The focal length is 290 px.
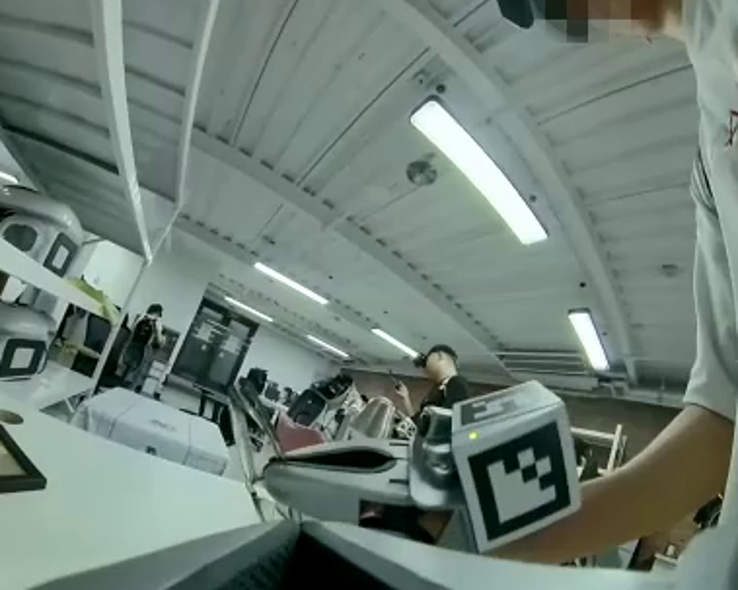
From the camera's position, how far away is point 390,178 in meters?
2.553

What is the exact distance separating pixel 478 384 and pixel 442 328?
114.6cm

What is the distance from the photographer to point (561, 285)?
9.576 ft

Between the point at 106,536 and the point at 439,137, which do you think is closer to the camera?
the point at 106,536

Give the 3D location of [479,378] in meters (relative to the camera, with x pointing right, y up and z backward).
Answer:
(1.898, -1.319, -4.825)

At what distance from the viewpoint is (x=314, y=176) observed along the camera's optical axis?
9.039ft

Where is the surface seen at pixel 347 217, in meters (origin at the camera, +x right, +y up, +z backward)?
(-0.207, 0.822, -3.168)

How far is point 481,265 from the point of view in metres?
3.178

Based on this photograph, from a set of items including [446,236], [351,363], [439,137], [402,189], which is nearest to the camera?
[439,137]

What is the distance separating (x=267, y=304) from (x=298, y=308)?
1.571 ft

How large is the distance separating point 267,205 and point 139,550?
3501mm

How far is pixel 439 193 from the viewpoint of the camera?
2545 mm

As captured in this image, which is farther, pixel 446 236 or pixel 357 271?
pixel 357 271

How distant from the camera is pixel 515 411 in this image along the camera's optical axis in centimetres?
14.7

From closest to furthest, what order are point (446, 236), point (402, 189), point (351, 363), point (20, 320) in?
1. point (20, 320)
2. point (402, 189)
3. point (446, 236)
4. point (351, 363)

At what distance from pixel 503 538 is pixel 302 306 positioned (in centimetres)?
444.6

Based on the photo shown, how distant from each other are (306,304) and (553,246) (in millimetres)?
3242

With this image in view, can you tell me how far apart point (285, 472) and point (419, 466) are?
8.6cm

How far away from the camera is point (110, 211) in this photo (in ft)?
3.257

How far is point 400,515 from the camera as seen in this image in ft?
0.463

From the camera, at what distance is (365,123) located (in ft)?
6.994

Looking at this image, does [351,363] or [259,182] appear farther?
[351,363]

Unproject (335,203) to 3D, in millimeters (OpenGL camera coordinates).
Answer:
(-311, 937, -3044)
